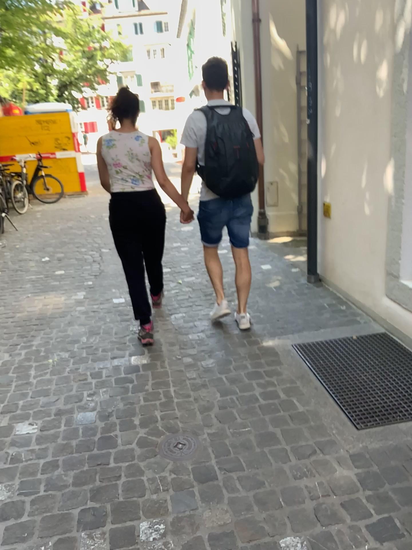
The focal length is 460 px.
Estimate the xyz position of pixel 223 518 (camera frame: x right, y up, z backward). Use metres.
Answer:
(0.06, -0.91, -1.71)

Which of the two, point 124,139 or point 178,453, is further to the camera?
point 124,139

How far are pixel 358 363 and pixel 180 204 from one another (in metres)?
1.47

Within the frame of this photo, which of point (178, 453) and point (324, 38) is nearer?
point (178, 453)

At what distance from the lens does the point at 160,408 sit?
95.0 inches

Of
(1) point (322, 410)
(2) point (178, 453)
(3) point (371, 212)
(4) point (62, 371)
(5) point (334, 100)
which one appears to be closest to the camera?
(2) point (178, 453)

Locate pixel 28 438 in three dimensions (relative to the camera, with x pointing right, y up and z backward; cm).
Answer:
(-86, -79, -221)

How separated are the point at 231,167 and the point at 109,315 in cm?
163

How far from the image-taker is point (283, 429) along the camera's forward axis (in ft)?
7.16

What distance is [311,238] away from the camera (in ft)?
13.3

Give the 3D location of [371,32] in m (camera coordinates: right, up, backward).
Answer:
(1.01, 1.48, -2.84)

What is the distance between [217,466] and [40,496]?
72cm

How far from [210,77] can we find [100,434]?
7.21 feet

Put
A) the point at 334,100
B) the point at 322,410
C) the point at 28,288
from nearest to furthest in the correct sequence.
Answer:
1. the point at 322,410
2. the point at 334,100
3. the point at 28,288

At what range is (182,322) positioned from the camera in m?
3.53

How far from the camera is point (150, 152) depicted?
3029 mm

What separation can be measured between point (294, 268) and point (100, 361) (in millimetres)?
2355

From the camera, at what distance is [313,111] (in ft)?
12.3

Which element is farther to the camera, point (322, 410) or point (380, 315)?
point (380, 315)

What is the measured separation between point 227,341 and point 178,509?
1483mm

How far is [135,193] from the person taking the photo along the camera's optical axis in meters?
3.02

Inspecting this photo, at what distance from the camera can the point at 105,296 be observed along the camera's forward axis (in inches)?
163

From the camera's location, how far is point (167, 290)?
14.1 ft
